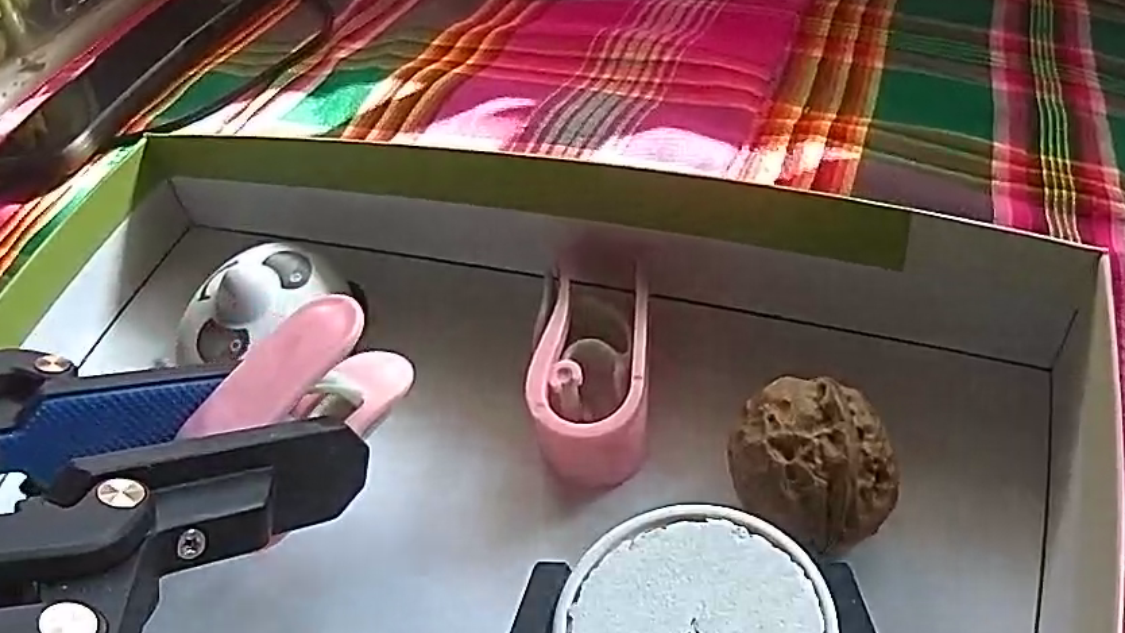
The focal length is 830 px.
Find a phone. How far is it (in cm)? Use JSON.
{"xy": [134, 84], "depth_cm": 27.0}
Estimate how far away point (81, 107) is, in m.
0.266
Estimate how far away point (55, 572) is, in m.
0.077
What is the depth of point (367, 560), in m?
0.147
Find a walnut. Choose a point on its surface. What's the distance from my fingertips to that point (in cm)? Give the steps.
Where the fingertips would meet: at (689, 609), depth ≈ 12.9 cm
Walnut: at (811, 462), depth ≈ 12.9 cm
Ahead = object depth - fingertip depth = 12.9 - 12.9 = 0.0 cm
Right of the fingertips ≈ 1.9 cm
Down from the fingertips ≈ -2.4 cm
Distance = √(ahead² + right² + down²) = √(0.0² + 1.9² + (-2.4)²) = 3.1 cm
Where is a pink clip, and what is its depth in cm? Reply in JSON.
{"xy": [283, 354], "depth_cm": 13.0}
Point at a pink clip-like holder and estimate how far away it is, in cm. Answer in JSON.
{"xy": [587, 382], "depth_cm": 15.3}
